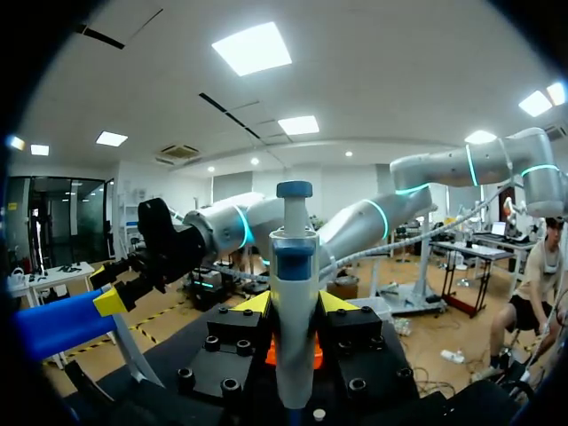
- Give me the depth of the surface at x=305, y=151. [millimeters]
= 4025
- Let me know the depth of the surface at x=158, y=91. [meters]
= 1.375
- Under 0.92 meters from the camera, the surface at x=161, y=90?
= no
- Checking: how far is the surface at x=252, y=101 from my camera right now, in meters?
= 2.090
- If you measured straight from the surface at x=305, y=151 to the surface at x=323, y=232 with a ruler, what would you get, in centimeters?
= 403.6
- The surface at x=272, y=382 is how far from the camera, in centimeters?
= 31.2
